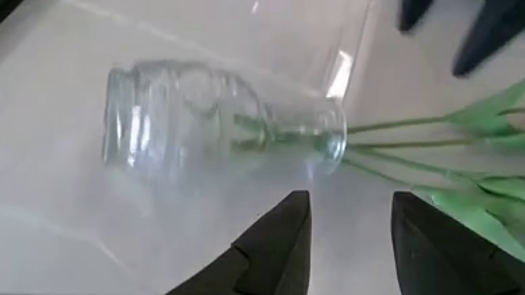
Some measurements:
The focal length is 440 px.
After mirroring the image top-to-bottom, is the leaf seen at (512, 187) on the right or left side?
right
If the image centre were the origin and the x-axis pointed left, would the leaf's x value be negative or positive?
negative
